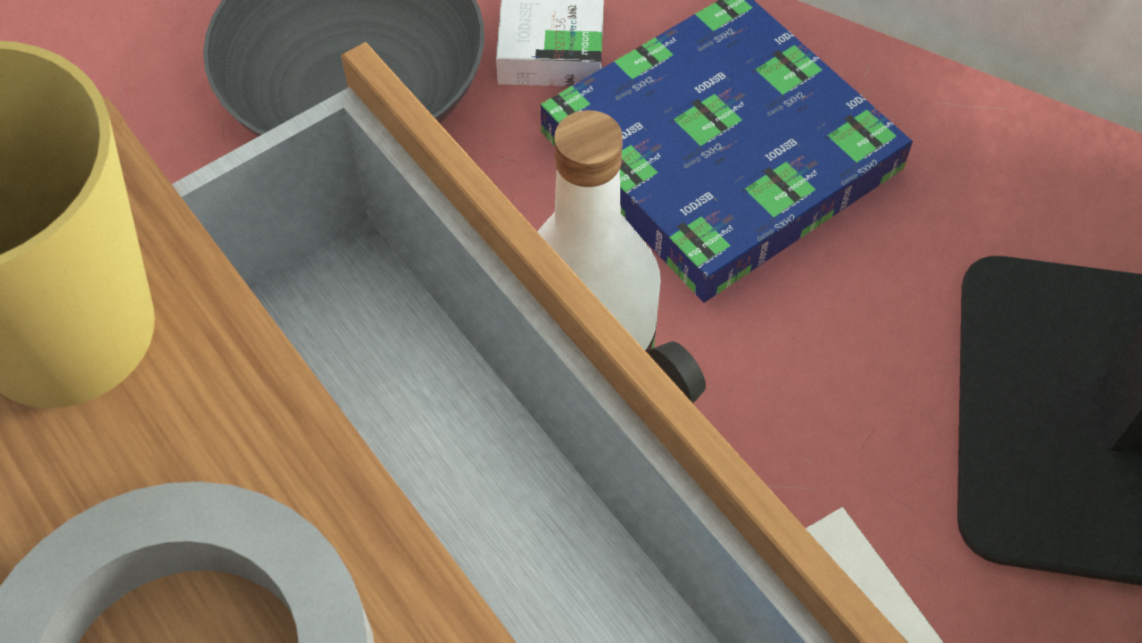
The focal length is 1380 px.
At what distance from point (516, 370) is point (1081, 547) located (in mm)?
425

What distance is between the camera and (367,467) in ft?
1.474

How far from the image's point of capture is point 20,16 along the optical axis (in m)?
1.052

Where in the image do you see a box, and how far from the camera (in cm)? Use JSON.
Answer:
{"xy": [549, 41], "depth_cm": 99.9}

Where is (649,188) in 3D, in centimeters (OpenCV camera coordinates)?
(5.3, -8.9, 92.5)

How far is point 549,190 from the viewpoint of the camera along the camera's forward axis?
3.167 ft

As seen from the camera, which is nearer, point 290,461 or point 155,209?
point 290,461

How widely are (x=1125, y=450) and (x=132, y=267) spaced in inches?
25.15

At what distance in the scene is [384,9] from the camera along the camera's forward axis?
3.380ft

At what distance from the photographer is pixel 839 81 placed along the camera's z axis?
974mm

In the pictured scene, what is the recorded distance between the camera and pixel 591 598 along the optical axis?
0.546 meters

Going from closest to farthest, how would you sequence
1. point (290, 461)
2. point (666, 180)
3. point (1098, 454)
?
point (290, 461)
point (1098, 454)
point (666, 180)

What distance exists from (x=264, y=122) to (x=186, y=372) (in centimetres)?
53.4

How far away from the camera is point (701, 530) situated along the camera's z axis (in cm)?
48.1

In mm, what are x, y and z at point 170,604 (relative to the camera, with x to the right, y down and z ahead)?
(-124, 87, 425)

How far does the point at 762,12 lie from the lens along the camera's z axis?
100.8cm

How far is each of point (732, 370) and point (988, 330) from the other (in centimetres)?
16.8

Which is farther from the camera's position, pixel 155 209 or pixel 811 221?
pixel 811 221
